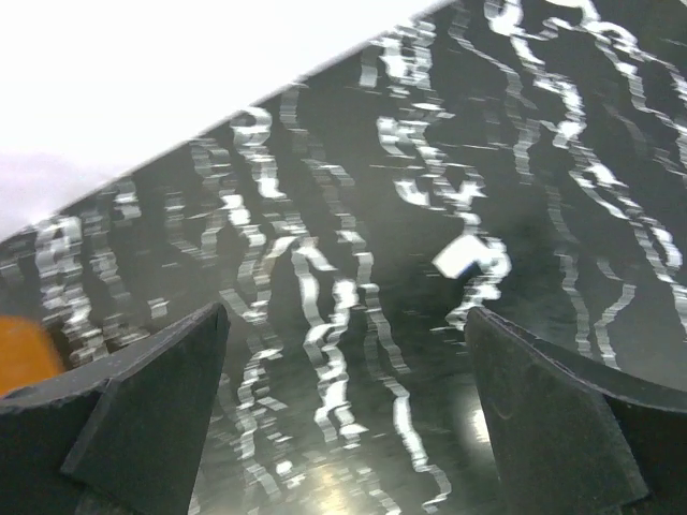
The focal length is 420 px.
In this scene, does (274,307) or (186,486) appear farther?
(274,307)

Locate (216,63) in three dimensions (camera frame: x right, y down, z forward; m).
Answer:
(-0.099, -0.149, 0.314)

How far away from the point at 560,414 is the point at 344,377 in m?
0.227

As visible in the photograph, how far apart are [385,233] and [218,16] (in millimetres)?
186

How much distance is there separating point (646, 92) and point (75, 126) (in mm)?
413

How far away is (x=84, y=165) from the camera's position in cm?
35.8

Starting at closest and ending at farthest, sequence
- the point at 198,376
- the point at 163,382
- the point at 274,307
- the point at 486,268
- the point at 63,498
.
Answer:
the point at 63,498, the point at 163,382, the point at 198,376, the point at 486,268, the point at 274,307

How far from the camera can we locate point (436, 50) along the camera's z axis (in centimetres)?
32.9

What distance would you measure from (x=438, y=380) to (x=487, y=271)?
81 mm

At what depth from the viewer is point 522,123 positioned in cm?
30.1

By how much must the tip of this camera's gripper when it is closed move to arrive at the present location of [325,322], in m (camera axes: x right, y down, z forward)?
(-0.014, 0.025, 0.161)

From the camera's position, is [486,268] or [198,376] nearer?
[198,376]

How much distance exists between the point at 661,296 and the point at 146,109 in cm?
38.8

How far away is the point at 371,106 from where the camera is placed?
334 mm

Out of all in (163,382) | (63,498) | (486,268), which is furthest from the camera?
(486,268)

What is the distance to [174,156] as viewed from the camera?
37.4 centimetres

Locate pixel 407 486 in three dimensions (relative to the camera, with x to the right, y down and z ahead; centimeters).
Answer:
(3.9, 14.8, 27.5)

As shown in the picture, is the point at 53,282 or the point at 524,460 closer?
the point at 524,460

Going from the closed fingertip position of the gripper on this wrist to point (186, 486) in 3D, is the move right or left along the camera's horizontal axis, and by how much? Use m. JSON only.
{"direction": "left", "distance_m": 0.042}

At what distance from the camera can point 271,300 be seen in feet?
1.063

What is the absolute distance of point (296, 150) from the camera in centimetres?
34.3

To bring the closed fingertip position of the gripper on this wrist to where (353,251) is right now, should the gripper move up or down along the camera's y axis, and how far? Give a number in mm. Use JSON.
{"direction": "up", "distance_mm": 27}

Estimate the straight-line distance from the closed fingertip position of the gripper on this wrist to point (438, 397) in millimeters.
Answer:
162

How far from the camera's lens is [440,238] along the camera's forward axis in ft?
0.986

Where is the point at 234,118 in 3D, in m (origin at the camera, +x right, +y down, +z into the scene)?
(-0.099, -0.125, 0.365)

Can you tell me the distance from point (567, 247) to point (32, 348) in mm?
420

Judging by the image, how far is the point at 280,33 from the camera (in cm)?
31.1
